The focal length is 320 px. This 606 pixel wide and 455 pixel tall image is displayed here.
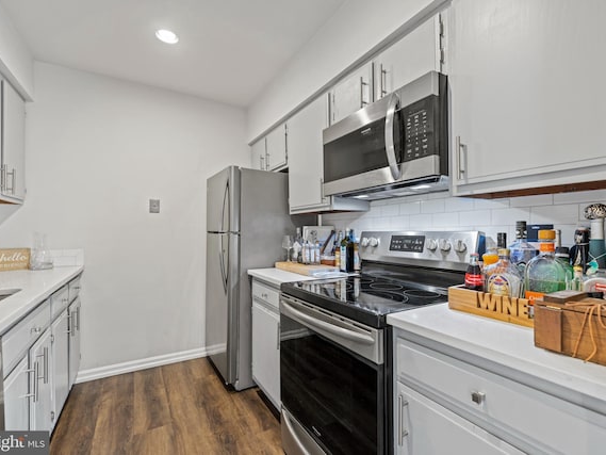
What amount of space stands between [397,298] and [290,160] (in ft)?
5.03

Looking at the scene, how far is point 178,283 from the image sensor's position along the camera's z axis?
301cm

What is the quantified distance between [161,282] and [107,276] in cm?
42

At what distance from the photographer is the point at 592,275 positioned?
0.96 meters

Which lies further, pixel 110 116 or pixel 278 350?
pixel 110 116

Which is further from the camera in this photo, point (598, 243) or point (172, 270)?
point (172, 270)

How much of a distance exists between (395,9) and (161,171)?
2328mm

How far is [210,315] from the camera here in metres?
2.88

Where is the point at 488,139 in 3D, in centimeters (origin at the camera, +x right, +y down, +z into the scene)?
(69, -33, 115)

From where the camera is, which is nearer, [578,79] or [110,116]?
[578,79]

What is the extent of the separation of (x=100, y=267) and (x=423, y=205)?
2.58 meters

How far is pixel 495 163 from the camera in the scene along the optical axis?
1.13 metres

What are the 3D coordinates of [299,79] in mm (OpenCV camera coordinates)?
(-19, -1088, 2344)

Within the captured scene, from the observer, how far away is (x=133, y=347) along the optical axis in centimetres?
282

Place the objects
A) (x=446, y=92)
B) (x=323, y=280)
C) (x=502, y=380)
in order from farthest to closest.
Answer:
(x=323, y=280) > (x=446, y=92) > (x=502, y=380)

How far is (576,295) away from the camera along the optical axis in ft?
2.50

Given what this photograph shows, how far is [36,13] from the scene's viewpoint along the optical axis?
201 cm

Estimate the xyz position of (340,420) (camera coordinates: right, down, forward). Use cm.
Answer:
(15, 78, 128)

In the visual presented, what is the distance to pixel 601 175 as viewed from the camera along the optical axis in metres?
0.88

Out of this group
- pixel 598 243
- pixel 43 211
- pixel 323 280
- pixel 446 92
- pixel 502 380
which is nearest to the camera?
pixel 502 380

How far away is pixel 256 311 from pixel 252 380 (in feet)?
1.87

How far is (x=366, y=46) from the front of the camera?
1.68 metres

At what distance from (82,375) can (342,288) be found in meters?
2.38
